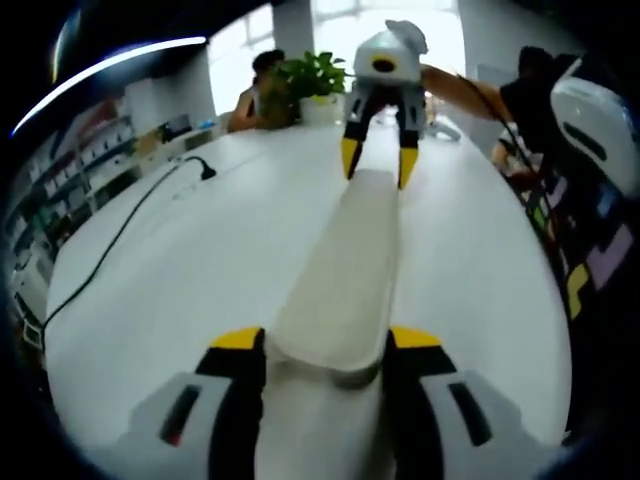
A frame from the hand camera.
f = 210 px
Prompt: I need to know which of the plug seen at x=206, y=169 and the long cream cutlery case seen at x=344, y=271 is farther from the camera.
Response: the plug

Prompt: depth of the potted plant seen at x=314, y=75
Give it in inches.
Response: about 27.4 inches

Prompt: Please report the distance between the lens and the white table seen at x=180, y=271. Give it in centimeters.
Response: about 17.5 centimeters

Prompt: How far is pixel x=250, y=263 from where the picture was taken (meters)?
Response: about 0.179 meters

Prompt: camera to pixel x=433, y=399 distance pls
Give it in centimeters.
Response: about 4.6 centimeters

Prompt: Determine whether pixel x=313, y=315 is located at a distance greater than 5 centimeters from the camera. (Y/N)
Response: Y

